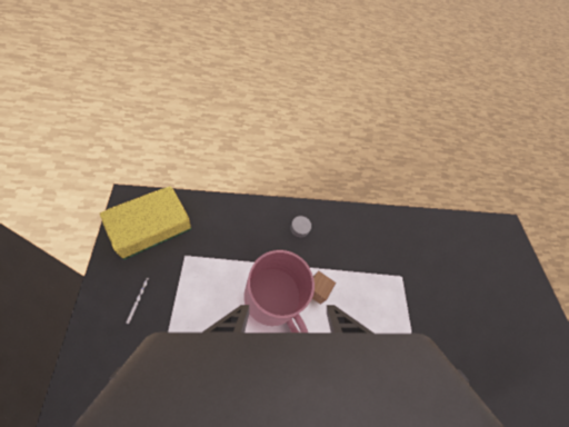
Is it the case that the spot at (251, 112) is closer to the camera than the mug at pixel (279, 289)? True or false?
false

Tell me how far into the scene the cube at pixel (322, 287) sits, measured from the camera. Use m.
0.424 metres or so.

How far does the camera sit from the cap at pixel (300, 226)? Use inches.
Roughly 19.3 inches.

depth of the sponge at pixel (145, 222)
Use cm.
Depth: 41.7 centimetres.

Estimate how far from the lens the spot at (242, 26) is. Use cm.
Approximately 210.5 centimetres.

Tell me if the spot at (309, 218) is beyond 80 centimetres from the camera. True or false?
false

